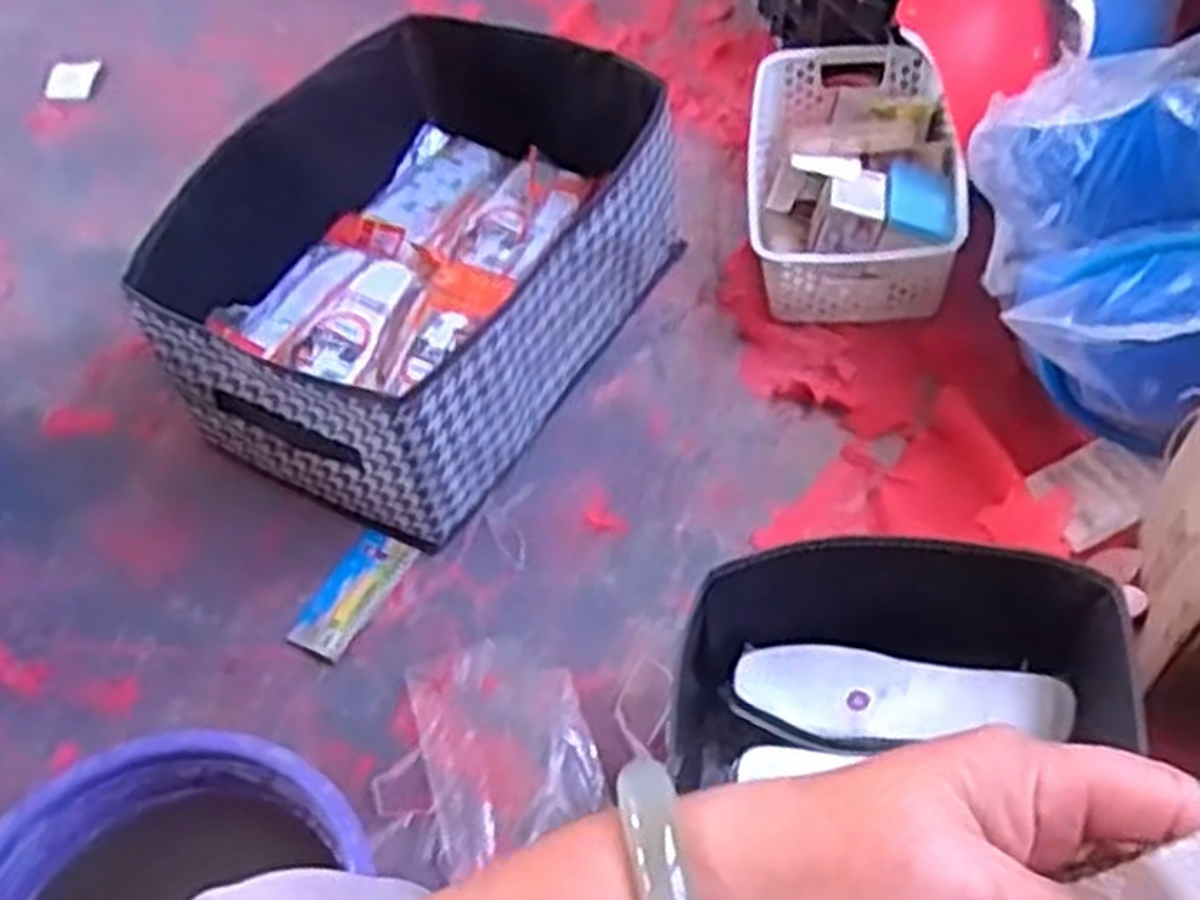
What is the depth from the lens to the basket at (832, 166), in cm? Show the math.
Edge pixels: (858, 45), (858, 323)
True size parallel to the image plane ≈ 27.2 cm
Apparent size = 323 - 45 = 278 px
Focal length ≈ 1170 px
Depth = focal length · true size / apparent size = 1170 · 27.2 / 278 = 114.5 cm
